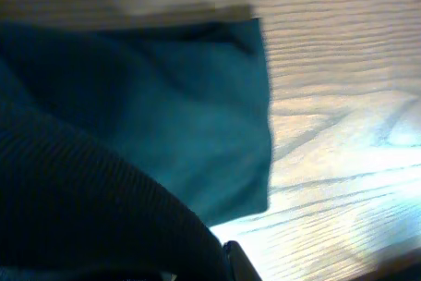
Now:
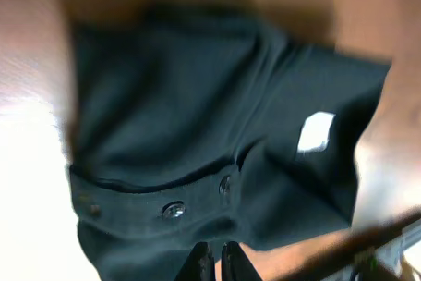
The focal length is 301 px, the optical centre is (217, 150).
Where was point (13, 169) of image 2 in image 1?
out of view
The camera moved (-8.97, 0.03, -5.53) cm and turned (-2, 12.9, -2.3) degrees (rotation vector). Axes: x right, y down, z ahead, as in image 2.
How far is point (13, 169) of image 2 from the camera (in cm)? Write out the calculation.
Same point in image 1: out of view, so can't triangulate
Depth by eye ≈ 18.0 cm
